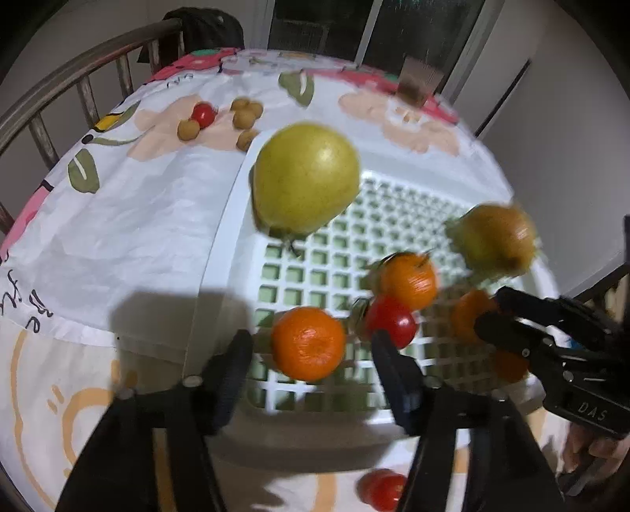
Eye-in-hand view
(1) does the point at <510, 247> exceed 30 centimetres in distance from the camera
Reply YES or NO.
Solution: NO
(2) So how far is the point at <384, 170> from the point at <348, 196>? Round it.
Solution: 10 centimetres
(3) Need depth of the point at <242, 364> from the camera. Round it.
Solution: 9 centimetres
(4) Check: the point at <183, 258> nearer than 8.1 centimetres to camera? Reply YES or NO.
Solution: NO
